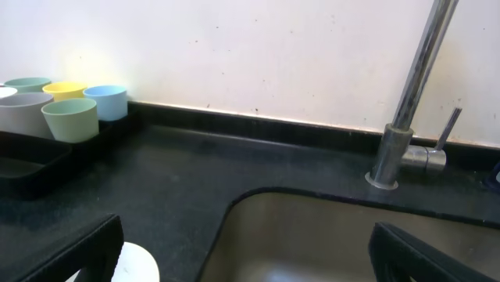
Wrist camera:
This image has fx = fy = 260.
How far apart are the jaw tips and the faucet located at (406,117)? Round it.
Answer:
13 in
